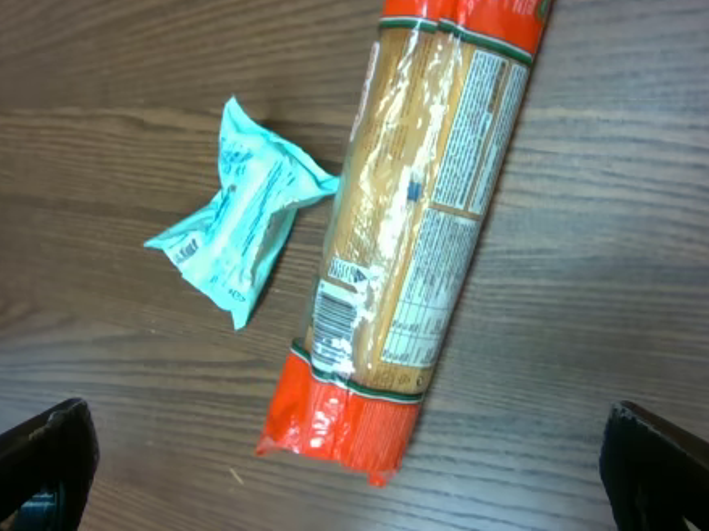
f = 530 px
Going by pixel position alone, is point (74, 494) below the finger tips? yes
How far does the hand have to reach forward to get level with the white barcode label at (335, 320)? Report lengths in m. about 0.16 metres
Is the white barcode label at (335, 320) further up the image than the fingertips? yes
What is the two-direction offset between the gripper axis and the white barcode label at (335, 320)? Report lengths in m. left 0.01 metres and down 0.08 metres
